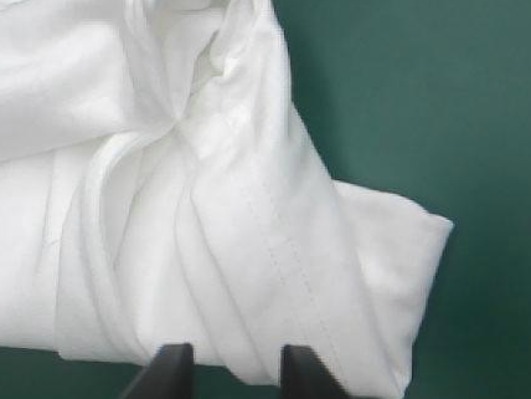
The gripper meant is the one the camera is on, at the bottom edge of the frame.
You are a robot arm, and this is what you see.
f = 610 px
**Work out how far the cloth at pixel 5,101 is from the camera's viewpoint. Use a full sentence.**
Measured from the camera, the cloth at pixel 5,101 is 20.2 cm away.

**Vertical misalignment, gripper frame, to the cloth at pixel 5,101: how much and which way? Use a full sentence.**
The gripper's vertical error to the cloth at pixel 5,101, expressed in its own frame, is 4.0 cm up.

**In this wrist-cam shot, is the cloth at pixel 5,101 right of the fingers? Return a boolean.**
false

